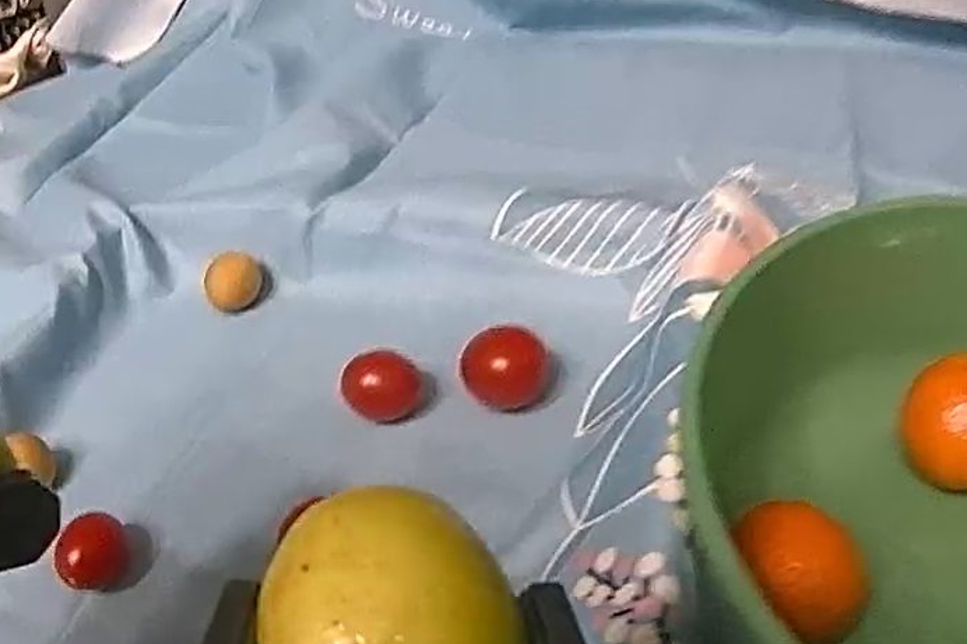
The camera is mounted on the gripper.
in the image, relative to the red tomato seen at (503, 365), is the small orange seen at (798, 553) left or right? right
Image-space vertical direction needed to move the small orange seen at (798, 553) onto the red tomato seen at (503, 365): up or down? up
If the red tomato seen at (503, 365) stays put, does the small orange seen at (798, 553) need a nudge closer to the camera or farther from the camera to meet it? farther
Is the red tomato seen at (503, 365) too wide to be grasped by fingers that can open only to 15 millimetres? Yes
